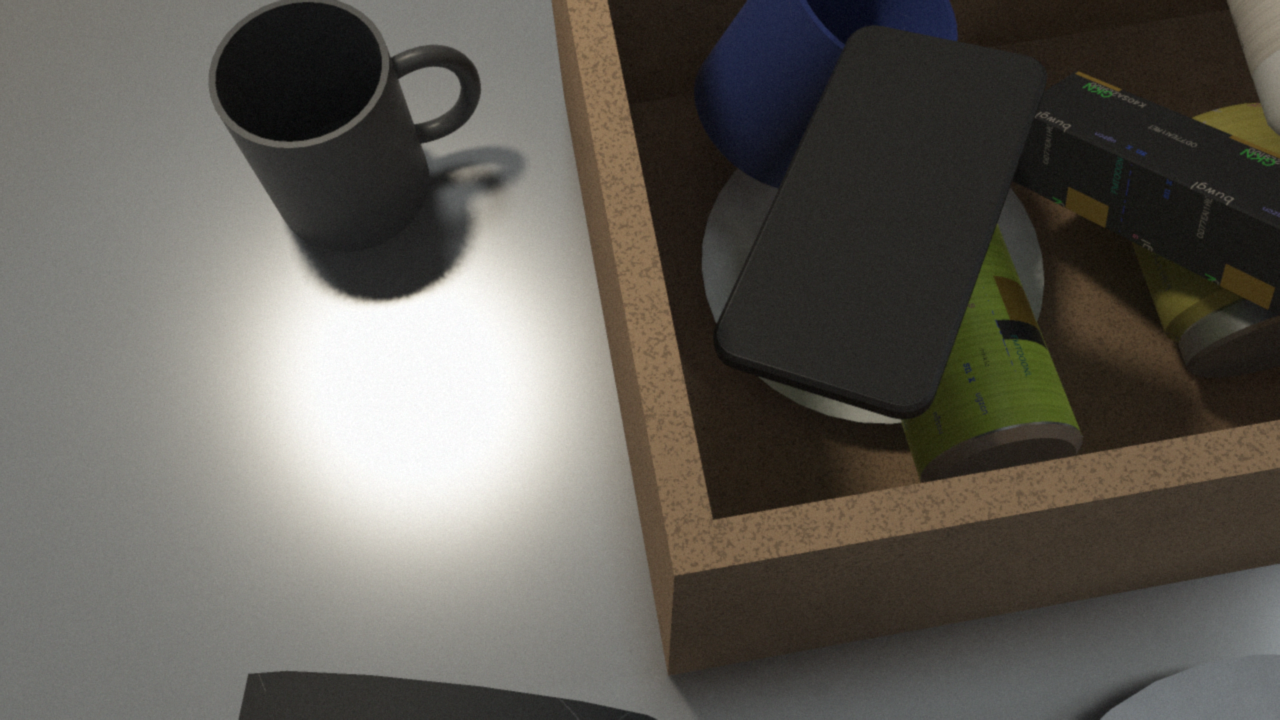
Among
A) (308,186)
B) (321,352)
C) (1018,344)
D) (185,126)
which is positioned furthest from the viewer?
(185,126)

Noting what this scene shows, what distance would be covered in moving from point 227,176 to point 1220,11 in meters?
0.530

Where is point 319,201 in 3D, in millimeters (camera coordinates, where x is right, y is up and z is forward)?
(-147, 73, 537)

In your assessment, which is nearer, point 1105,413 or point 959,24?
point 1105,413

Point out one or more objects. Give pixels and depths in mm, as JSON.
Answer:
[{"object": "phone", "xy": [883, 221], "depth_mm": 391}]

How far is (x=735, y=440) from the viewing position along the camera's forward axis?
542mm

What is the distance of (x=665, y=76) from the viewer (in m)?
0.593

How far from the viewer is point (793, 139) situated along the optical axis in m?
0.481

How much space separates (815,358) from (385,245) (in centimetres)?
28.8

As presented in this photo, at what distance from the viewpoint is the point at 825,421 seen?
0.544m

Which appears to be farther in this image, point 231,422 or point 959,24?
point 959,24

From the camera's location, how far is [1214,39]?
61.9cm

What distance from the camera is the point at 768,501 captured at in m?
0.531

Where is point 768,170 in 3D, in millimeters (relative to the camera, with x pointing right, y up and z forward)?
(55, 81, 500)

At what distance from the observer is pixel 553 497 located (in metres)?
0.536

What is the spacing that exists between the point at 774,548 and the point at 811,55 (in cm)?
22.1

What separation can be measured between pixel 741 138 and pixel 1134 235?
17.2 cm

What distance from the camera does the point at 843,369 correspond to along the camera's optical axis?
0.366m
